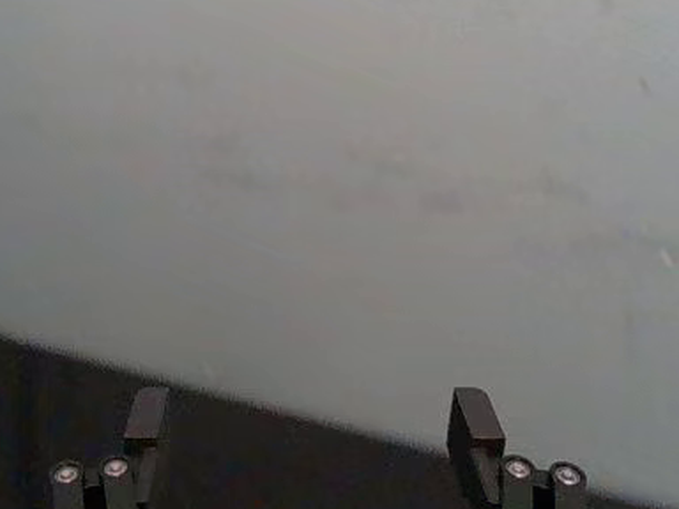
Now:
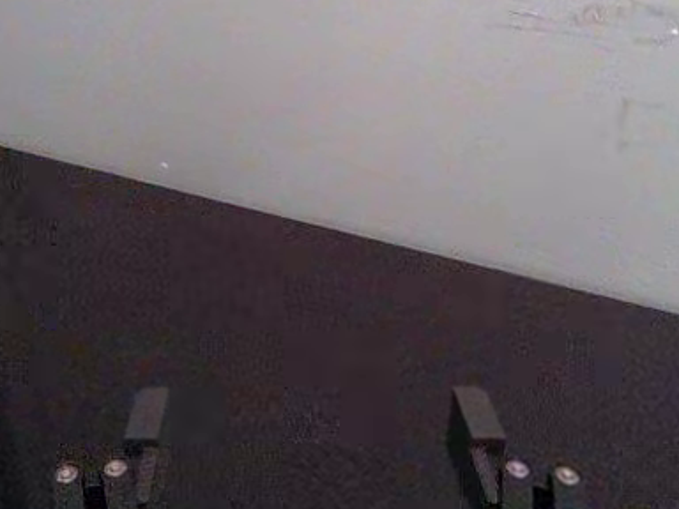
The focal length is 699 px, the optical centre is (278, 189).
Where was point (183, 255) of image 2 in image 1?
[227, 462]
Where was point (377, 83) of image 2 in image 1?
[400, 298]
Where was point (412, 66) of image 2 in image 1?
[431, 284]
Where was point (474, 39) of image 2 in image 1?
[485, 262]
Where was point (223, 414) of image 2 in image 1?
out of view
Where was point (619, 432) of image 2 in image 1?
out of view
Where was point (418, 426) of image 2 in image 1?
out of view
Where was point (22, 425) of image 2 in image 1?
out of view
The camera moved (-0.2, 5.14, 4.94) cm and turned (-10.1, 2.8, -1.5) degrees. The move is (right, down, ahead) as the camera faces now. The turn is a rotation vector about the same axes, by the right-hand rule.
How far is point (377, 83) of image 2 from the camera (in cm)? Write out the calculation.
In image 1: (400, 298)
Lens distortion: small
Without the rotation = (400, 298) rotated by (10.1, -2.8, 1.5) degrees = (363, 176)
Shift in y = 176 - 83 = 93 px
Pixels from centre = 176 - 189 = -13 px
Depth = (focal length · move down - pixels from centre · move ahead) / shift = (699 · 5.14 - (-13) · 4.94) / 93 = (3592.86 - (-64.22)) / 93 = 3657.08 / 93 = 39.3 cm
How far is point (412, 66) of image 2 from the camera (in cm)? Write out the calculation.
In image 1: (431, 284)
Lens distortion: small
Without the rotation = (431, 284) rotated by (10.1, -2.8, 1.5) degrees = (393, 163)
Shift in y = 163 - 66 = 97 px
Pixels from centre = 163 - 189 = -26 px
Depth = (focal length · move down - pixels from centre · move ahead) / shift = (699 · 5.14 - (-26) · 4.94) / 97 = (3592.86 - (-128.44)) / 97 = 3721.3 / 97 = 38.4 cm
